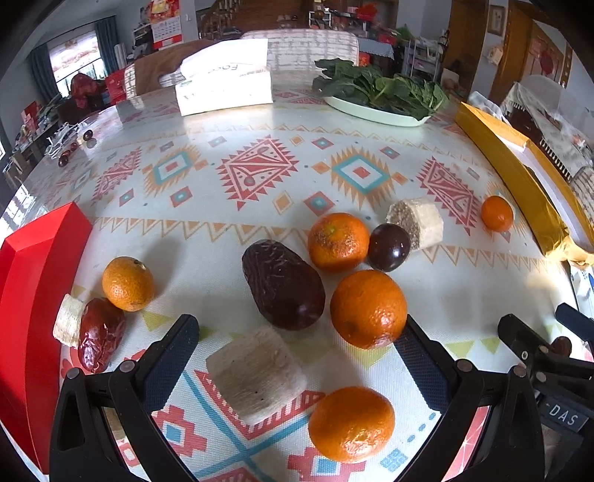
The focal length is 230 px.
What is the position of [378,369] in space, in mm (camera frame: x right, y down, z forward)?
(42, 62, 101)

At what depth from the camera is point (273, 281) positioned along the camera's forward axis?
0.100 metres

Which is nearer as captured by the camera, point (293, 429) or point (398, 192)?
point (293, 429)

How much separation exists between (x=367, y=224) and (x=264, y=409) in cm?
13.0

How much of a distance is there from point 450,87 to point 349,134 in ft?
11.584

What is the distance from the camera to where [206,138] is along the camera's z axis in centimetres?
22.7

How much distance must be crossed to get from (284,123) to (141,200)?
0.589ft

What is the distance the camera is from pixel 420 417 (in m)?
0.083

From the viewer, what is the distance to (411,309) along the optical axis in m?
0.118

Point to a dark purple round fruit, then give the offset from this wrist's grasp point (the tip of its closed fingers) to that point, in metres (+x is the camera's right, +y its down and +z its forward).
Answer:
(388, 247), offset (0.048, -0.036, -0.018)

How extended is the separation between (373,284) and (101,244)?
0.691 feet

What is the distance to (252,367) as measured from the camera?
7.3cm

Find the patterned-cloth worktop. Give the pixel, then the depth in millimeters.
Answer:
(230, 208), 162 millimeters

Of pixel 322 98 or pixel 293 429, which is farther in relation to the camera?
pixel 322 98

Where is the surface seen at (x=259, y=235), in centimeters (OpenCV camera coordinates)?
(-2.4, -0.9, 14.8)

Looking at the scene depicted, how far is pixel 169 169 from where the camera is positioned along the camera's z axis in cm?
19.7

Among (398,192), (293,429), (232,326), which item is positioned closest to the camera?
(293,429)

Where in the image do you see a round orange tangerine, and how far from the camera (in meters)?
(350,423), 0.063 meters

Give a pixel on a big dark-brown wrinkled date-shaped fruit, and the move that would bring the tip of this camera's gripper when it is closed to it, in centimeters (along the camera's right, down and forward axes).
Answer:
[282, 284], offset (-0.6, -2.0, -3.1)

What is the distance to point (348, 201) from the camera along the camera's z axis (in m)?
0.166

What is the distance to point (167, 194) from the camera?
0.571 feet
